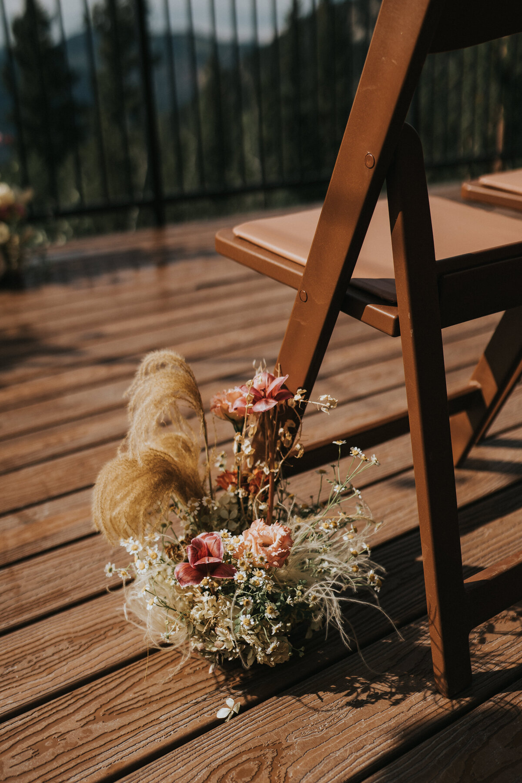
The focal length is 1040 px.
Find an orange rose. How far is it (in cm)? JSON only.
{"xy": [268, 543], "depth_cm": 112.4}
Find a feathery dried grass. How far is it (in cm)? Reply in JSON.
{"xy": [152, 450], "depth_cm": 114.7}
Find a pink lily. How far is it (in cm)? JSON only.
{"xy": [203, 560], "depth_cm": 110.9}
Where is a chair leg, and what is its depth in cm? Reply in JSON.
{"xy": [429, 415], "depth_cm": 105.9}
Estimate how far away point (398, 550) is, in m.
1.370
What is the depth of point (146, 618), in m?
1.216
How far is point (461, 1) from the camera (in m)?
0.932
